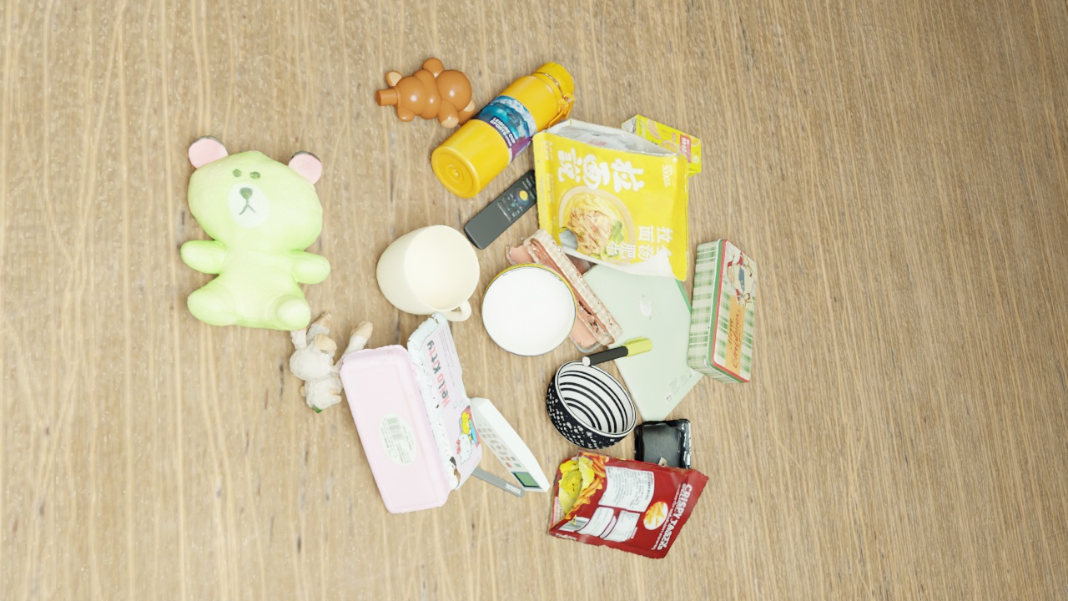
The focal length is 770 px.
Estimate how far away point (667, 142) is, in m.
1.158
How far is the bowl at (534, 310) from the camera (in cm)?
96.6
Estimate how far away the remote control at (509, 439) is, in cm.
93.4
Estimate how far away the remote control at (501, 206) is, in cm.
101.4
